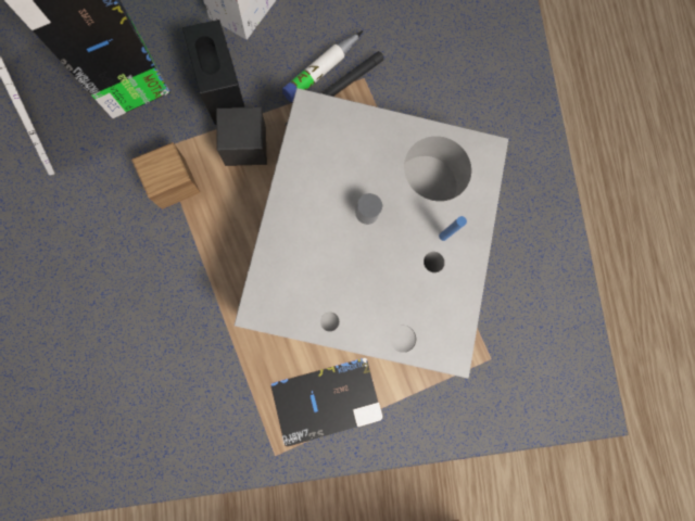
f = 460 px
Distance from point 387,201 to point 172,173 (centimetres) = 18.2
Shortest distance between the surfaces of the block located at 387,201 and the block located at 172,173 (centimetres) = 7.4
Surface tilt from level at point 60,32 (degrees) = 90
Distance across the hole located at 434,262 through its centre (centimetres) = 1.6
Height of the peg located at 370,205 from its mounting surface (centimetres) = 2.0
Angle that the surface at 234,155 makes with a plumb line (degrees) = 0
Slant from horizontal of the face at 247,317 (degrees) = 0
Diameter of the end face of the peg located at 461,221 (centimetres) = 0.7
